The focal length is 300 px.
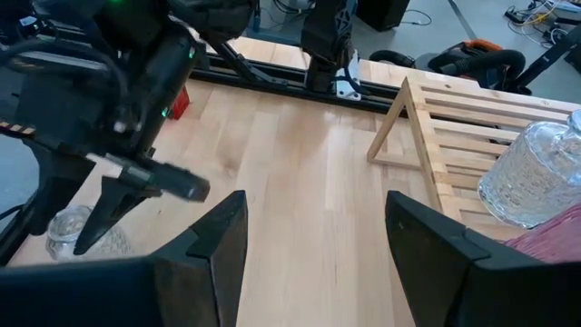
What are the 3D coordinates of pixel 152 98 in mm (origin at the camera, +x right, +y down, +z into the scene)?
(-107, -49, 230)

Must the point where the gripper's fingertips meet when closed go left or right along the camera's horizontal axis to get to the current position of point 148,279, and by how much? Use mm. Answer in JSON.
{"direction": "left", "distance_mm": 27}

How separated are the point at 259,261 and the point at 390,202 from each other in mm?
314

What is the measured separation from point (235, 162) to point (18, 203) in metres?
0.293

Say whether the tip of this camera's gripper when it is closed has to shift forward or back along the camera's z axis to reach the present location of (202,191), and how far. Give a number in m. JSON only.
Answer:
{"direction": "forward", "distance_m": 0.117}

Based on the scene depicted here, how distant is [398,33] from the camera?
2.602 m

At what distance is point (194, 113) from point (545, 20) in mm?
4032

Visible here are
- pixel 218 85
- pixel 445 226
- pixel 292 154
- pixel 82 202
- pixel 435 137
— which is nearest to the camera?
pixel 445 226

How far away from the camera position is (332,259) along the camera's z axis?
0.398 metres

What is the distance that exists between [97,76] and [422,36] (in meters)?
2.962

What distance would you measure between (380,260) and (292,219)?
0.441ft

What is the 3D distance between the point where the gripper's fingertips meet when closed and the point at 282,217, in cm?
32.5

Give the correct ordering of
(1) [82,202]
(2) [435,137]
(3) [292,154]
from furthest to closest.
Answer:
(3) [292,154]
(1) [82,202]
(2) [435,137]

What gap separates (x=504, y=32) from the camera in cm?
290.2

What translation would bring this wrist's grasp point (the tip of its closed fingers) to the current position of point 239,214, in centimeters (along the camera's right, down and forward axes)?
(-2.5, -0.3, -2.6)

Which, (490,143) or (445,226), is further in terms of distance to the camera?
(490,143)

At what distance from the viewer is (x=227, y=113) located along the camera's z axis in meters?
0.546

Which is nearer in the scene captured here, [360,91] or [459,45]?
[360,91]

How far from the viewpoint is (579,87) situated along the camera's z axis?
2445 mm

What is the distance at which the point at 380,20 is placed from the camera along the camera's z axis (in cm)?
254.5

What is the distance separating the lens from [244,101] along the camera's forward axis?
0.573m

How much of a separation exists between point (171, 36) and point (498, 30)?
12.042 feet

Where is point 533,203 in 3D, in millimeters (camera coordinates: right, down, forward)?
(202, 35, 241)

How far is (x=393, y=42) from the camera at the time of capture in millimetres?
2499

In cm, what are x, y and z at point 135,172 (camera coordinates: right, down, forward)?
(-11.4, 0.8, 21.8)

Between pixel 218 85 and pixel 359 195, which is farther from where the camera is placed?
pixel 218 85

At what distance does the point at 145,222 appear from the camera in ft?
1.295
